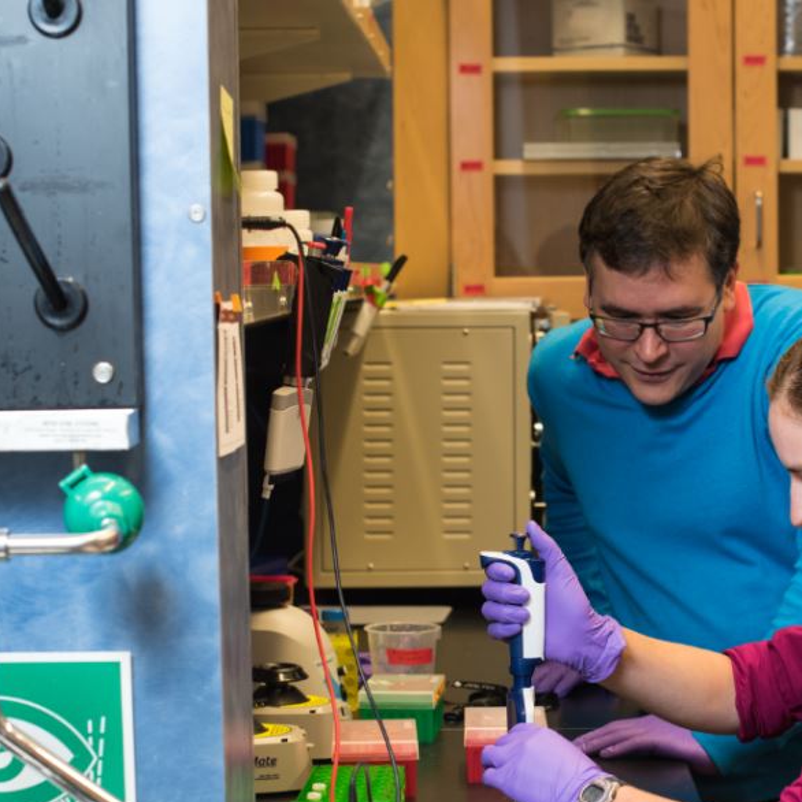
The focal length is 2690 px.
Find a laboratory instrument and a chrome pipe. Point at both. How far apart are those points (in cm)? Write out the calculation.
Laboratory instrument: at (531, 627), depth ≈ 239.2 cm
Chrome pipe: at (59, 767), depth ≈ 182.3 cm
Gap in the image plane ≈ 32.2 cm
Depth gap = 239.2 − 182.3 = 56.9 cm
Straight-line distance = √(gap in the image plane² + depth gap²) = √(32.2² + 56.9²) = 65.4 cm
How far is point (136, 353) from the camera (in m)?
1.859
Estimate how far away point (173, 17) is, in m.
1.852
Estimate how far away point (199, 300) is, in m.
1.882
